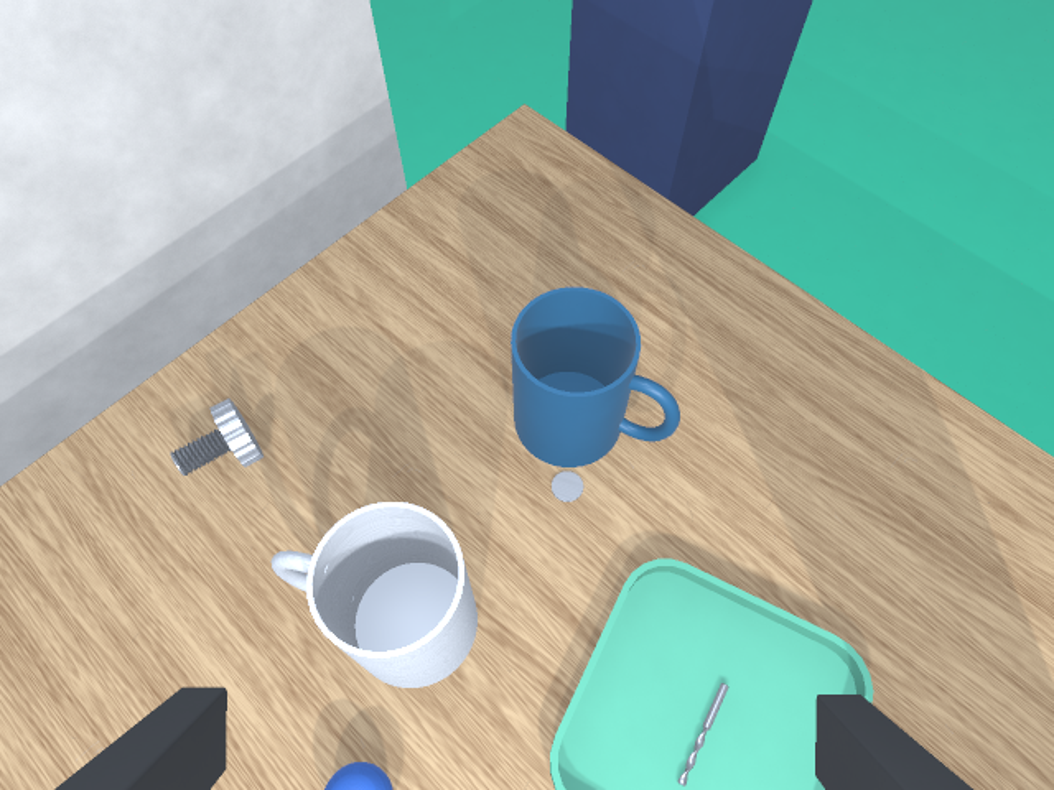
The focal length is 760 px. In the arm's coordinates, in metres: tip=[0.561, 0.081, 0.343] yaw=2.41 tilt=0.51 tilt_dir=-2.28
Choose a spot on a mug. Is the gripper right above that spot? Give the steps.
Mug: at (389, 593)
Going straight down, the gripper lands at: (527, 780)
Gap right in the image ≈ -0.092 m
Gap up in the image ≈ 0.108 m
Image right, in the arm's axes = (cos(yaw), sin(yaw)) = (cos(2.41), sin(2.41)) = (-0.744, 0.668)
Image up, in the arm's axes = (-sin(yaw), cos(yaw)) = (-0.668, -0.744)
Move = gap right * image right + gap up * image up = -0.092 * (-0.744, 0.668) + 0.108 * (-0.668, -0.744) = (-0.004, -0.142) m
Goal = tip + move = (0.561, 0.081) + (-0.004, -0.142) = (0.557, -0.061) m
Length of the move = sqrt((-0.004)^2 + (-0.142)^2) = 0.142 m
Lined up (within 0.02 m)? 0.142 >= 0.02, so no
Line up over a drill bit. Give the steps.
Drill bit: at (705, 728)
Going straight down, the gripper lands at: (527, 780)
Gap right in the image ≈ 0.107 m
Gap up in the image ≈ 0.029 m
Image right, in the arm's axes = (cos(yaw), sin(yaw)) = (cos(2.41), sin(2.41)) = (-0.744, 0.668)
Image up, in the arm's axes = (-sin(yaw), cos(yaw)) = (-0.668, -0.744)
Move = gap right * image right + gap up * image up = 0.107 * (-0.744, 0.668) + 0.029 * (-0.668, -0.744) = (-0.099, 0.050) m
Goal = tip + move = (0.561, 0.081) + (-0.099, 0.050) = (0.462, 0.131) m
Length of the move = sqrt((-0.099)^2 + 0.050^2) = 0.111 m
Lined up before moving (within 0.02 m)? 0.111 >= 0.02, so no
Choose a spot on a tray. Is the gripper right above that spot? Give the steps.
Tray: at (677, 683)
Going straight down, the gripper lands at: (527, 780)
Gap right in the image ≈ 0.093 m
Gap up in the image ≈ 0.054 m
Image right, in the arm's axes = (cos(yaw), sin(yaw)) = (cos(2.41), sin(2.41)) = (-0.744, 0.668)
Image up, in the arm's axes = (-sin(yaw), cos(yaw)) = (-0.668, -0.744)
Move = gap right * image right + gap up * image up = 0.093 * (-0.744, 0.668) + 0.054 * (-0.668, -0.744) = (-0.105, 0.022) m
Goal = tip + move = (0.561, 0.081) + (-0.105, 0.022) = (0.456, 0.103) m
Length of the move = sqrt((-0.105)^2 + 0.022^2) = 0.107 m
Lined up (within 0.02 m)? 0.107 >= 0.02, so no
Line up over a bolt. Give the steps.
Bolt: at (219, 441)
Going straight down, the gripper lands at: (527, 780)
Gap right in the image ≈ -0.214 m
Gap up in the image ≈ 0.204 m
Image right, in the arm's axes = (cos(yaw), sin(yaw)) = (cos(2.41), sin(2.41)) = (-0.744, 0.668)
Image up, in the arm's axes = (-sin(yaw), cos(yaw)) = (-0.668, -0.744)
Move = gap right * image right + gap up * image up = -0.214 * (-0.744, 0.668) + 0.204 * (-0.668, -0.744) = (0.023, -0.295) m
Goal = tip + move = (0.561, 0.081) + (0.023, -0.295) = (0.584, -0.214) m
Length of the move = sqrt(0.023^2 + (-0.295)^2) = 0.296 m
Lined up before moving (within 0.02 m)? 0.296 >= 0.02, so no
